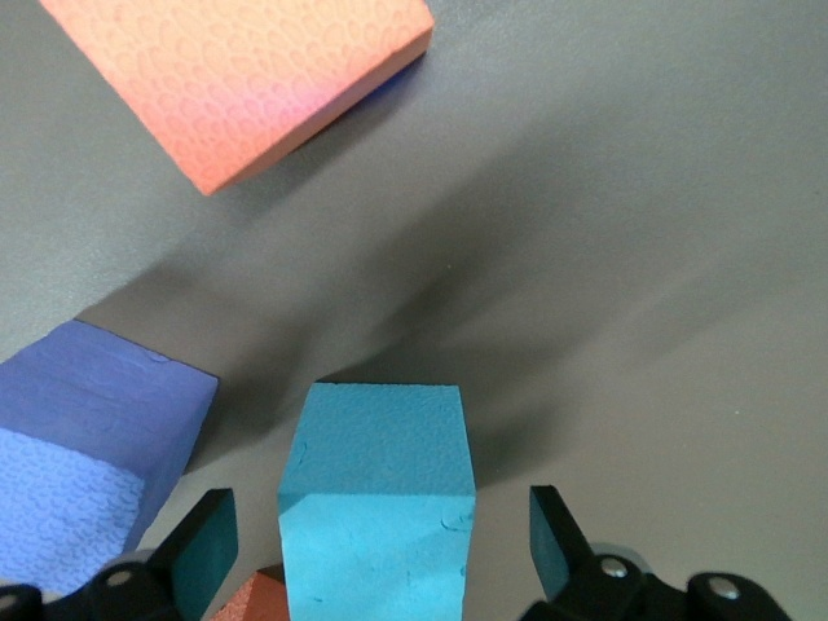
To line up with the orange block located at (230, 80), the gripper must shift left.
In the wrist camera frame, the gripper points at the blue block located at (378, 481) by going up.
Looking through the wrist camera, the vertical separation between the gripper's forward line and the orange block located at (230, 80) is 112 mm up.
